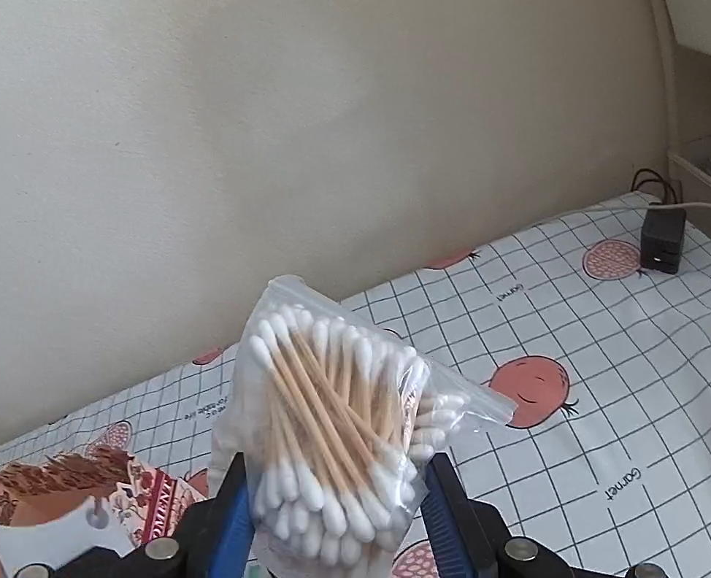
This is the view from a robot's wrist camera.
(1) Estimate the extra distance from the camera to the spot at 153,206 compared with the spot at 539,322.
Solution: ~9.2 cm
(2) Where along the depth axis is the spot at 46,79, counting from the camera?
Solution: ~35.5 cm
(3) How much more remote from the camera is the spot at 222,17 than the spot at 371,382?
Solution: ~25.0 cm
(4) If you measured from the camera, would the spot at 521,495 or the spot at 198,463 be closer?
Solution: the spot at 521,495
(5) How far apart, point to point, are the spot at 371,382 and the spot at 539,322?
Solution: ~29.9 cm
